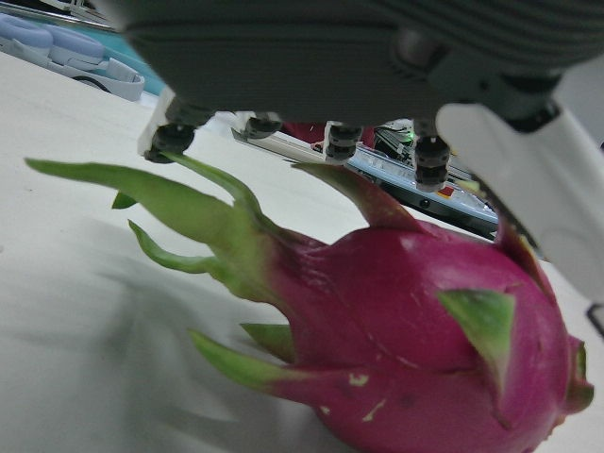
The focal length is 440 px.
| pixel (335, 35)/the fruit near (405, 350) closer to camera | pixel (335, 35) |
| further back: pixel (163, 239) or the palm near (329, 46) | pixel (163, 239) |
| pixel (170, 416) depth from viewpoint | 7 inches |
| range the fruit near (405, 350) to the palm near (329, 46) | 4 inches |
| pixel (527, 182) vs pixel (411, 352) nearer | pixel (527, 182) |
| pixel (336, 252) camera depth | 7 inches |
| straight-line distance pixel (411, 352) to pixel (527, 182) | 3 inches |
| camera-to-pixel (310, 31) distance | 3 inches |
